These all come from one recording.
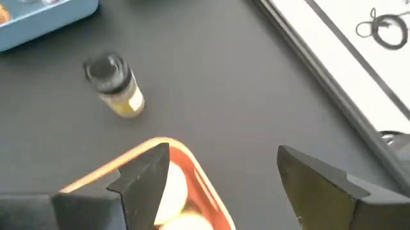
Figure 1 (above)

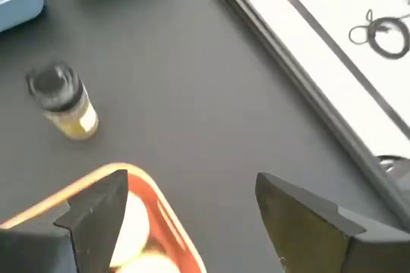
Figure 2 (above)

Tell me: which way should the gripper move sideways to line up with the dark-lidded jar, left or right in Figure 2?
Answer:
left
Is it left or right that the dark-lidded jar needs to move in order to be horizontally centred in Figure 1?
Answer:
right
